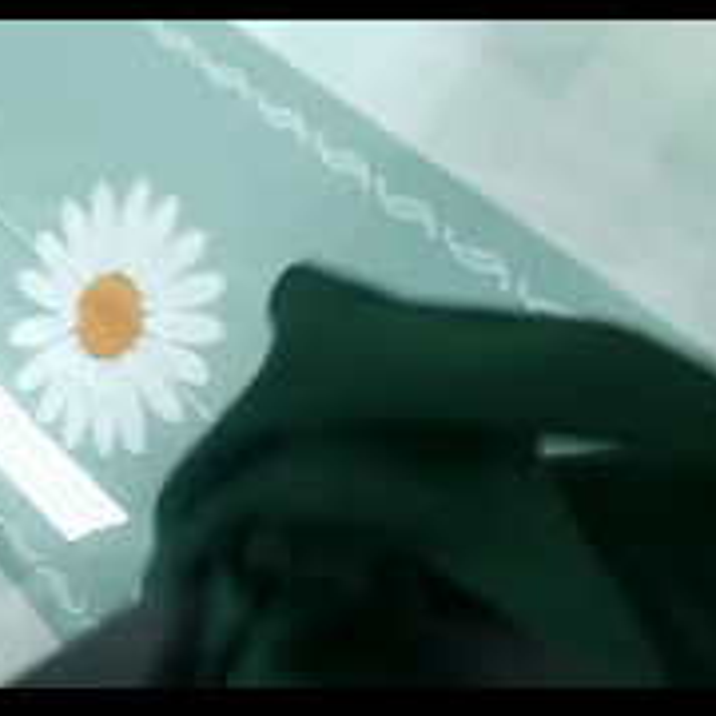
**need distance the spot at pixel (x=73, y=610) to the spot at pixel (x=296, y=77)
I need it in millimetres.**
266 millimetres.

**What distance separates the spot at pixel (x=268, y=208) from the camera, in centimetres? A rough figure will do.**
38 centimetres.

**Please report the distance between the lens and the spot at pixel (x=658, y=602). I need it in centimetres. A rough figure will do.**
31 centimetres.

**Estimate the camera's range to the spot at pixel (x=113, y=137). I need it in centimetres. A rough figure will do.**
42 centimetres.

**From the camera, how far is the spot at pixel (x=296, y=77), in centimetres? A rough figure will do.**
38 centimetres.

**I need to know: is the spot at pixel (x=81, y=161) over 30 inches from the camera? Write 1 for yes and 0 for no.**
0

